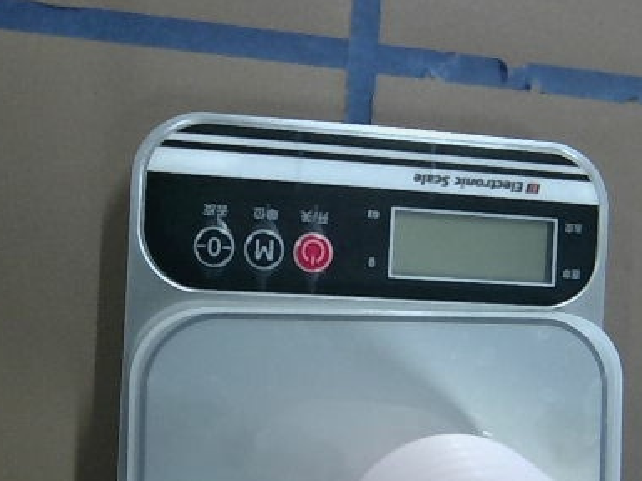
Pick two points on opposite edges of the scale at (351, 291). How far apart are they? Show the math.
Real span ≈ 14.6 cm
Edges: (125, 394), (619, 417)
Apparent span = √((619 − 125)² + (417 − 394)²) = 495 px
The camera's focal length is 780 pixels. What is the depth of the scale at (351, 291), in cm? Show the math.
Distance from the camera = focal length × real span / apparent span = 780 × 14.6 / 495 = 23.0 cm
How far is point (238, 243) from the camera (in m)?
0.225
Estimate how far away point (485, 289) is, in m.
0.239
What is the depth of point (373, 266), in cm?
23.2
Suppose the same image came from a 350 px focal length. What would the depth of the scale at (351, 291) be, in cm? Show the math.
Distance from the camera = focal length × real span / apparent span = 350 × 14.6 / 495 = 10.3 cm
